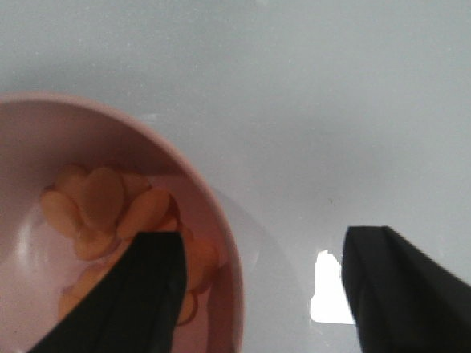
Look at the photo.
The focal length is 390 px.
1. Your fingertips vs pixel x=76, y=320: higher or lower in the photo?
higher
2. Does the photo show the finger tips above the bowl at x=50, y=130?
no
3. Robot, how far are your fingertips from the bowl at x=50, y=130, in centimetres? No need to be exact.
approx 9 cm
